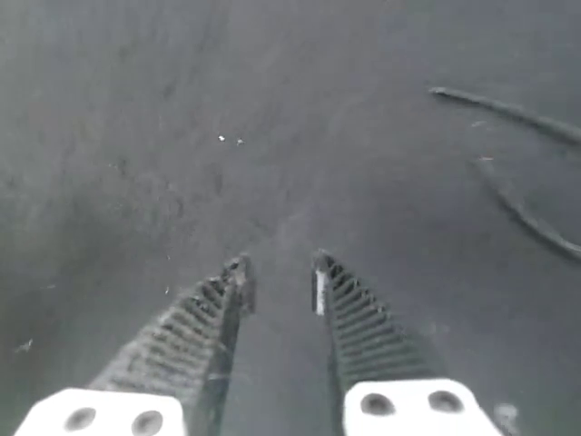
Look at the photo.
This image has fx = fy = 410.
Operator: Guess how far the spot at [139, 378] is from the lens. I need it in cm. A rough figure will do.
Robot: Somewhere near 8 cm.
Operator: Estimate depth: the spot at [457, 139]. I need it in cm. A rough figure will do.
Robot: About 20 cm.
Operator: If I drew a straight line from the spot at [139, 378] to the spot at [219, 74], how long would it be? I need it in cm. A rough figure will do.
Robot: About 15 cm apart.
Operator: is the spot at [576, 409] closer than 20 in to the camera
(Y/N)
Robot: Y
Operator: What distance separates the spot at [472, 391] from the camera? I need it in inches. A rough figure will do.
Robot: 8 in or so.
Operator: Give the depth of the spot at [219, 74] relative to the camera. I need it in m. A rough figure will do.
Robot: It's 0.20 m away.
